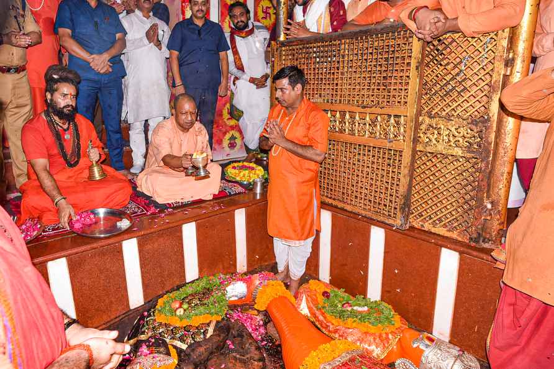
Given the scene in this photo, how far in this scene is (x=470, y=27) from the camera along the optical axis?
2.60m

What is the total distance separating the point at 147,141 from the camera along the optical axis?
6008 millimetres

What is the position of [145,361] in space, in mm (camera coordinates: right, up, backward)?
(-915, -1229, -2602)

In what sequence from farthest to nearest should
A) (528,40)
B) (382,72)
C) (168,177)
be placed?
(168,177) > (382,72) > (528,40)

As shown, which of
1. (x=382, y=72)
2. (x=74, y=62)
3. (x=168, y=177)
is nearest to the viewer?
(x=382, y=72)

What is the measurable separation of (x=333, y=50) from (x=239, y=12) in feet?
9.78

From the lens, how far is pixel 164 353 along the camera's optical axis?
2.71 m

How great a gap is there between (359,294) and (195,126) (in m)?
2.61

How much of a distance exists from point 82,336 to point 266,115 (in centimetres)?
557

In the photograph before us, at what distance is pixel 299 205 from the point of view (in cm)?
342

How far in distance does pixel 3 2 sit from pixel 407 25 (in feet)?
8.61

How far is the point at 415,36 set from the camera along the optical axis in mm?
2934

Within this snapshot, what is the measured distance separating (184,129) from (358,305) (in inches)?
103

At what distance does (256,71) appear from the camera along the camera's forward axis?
21.2 ft

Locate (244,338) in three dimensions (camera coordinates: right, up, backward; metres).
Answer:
(-0.26, -1.24, -3.03)

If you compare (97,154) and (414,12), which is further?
(97,154)

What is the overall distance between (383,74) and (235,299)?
2.47m

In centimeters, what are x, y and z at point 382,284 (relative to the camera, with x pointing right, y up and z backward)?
(100, -96, -358)

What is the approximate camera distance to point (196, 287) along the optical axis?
135 inches

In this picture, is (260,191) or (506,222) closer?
(506,222)

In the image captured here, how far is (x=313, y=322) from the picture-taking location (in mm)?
3439

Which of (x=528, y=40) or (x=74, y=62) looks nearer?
(x=528, y=40)

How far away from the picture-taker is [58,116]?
352 centimetres
